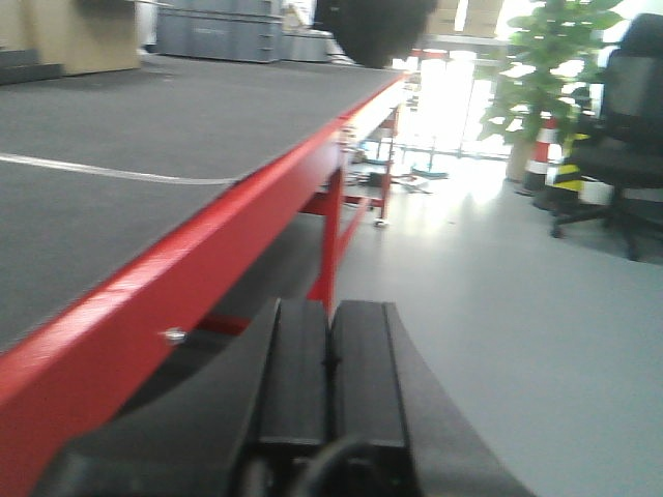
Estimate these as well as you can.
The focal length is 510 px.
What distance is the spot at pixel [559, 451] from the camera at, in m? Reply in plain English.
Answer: About 1.34 metres.
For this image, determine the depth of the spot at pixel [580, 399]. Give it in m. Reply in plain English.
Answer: About 1.54 metres.
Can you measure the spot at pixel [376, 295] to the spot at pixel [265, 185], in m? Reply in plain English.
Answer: approx 1.39 metres
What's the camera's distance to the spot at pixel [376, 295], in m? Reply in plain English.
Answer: It's 2.05 metres away.
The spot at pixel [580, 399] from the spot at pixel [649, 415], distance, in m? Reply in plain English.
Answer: Roughly 0.18 metres.
